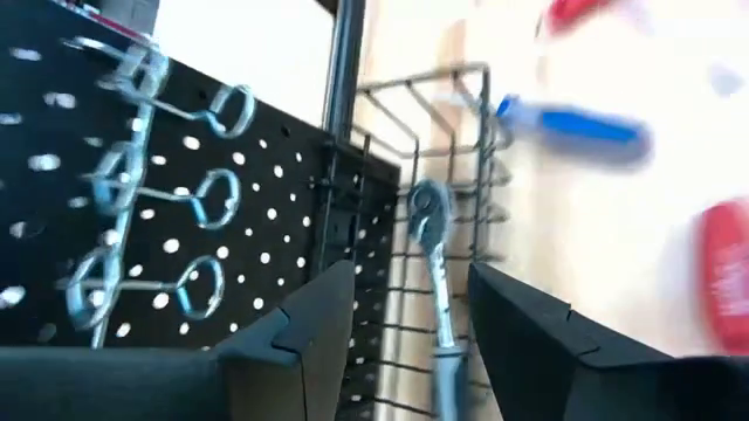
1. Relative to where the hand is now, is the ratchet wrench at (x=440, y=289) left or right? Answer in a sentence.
With respect to the fingers, the ratchet wrench at (x=440, y=289) is located on the right.
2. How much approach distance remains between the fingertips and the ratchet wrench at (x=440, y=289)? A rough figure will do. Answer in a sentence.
The remaining forward travel before the fingers are even with the ratchet wrench at (x=440, y=289) is 12 centimetres.
